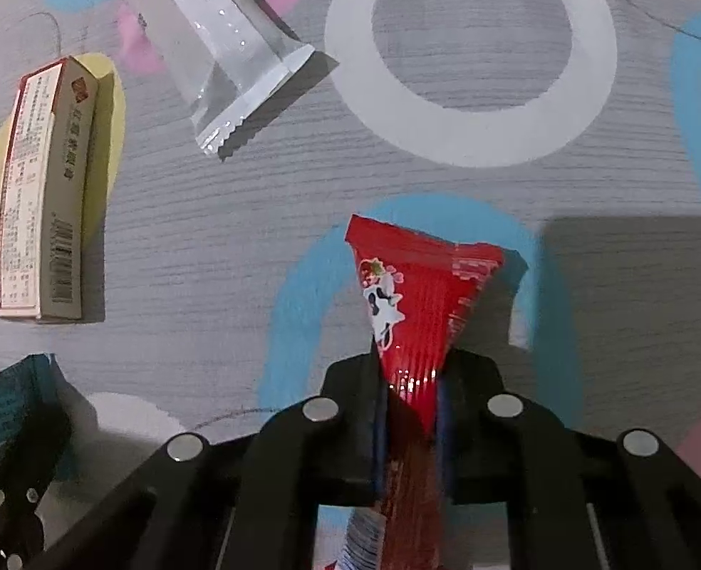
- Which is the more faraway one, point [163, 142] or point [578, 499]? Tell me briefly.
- The farther one is point [163, 142].
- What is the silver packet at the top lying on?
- The silver packet is lying on a grey cloth-like surface printed with coloured shapes.
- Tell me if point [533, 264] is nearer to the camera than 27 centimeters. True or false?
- true
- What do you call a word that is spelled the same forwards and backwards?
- A word spelled the same forwards and backwards is called a palindrome.
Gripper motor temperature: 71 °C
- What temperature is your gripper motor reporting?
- My gripper motor is reporting 71 °C.
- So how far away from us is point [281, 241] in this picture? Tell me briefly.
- Maybe 13.2 centimeters.
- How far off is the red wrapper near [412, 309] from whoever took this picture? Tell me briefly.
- Looks like 9.6 centimeters.
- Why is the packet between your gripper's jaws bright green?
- It's red, not green.
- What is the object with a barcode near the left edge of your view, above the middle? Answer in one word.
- Box
